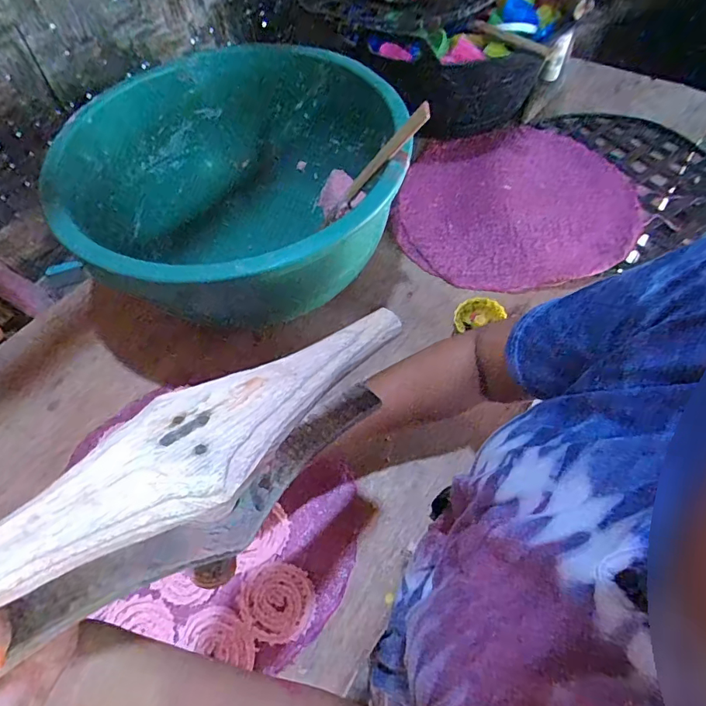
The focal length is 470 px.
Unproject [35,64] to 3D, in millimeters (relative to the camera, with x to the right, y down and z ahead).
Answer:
(-462, -421, 681)

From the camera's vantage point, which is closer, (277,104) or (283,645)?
(283,645)

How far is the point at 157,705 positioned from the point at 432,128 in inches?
35.59

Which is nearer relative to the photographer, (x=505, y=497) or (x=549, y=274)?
(x=505, y=497)

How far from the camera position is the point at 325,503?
0.52 meters

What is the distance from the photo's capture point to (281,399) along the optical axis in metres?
0.25

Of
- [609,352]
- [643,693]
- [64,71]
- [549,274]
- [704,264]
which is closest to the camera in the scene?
[643,693]

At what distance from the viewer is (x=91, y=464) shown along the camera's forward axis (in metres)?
0.21

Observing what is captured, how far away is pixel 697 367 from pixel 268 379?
0.23 metres

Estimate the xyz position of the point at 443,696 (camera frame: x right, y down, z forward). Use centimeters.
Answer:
(5.1, 19.4, 26.5)

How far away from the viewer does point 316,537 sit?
1.650ft

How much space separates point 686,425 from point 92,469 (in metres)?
0.29

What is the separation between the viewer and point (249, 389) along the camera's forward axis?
9.71 inches

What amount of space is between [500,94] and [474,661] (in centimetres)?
83.3

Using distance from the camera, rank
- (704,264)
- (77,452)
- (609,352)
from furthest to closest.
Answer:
1. (77,452)
2. (609,352)
3. (704,264)

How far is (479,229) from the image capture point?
0.72 meters

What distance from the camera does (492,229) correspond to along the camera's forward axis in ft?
2.32

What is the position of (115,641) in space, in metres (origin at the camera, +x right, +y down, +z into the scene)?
(-0.131, 0.160, 0.259)

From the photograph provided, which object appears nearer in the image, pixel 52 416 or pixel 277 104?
pixel 52 416

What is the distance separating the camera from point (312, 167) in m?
0.78

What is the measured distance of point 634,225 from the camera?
2.259ft

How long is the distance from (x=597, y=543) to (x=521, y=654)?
0.220 ft

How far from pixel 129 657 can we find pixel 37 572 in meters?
0.11
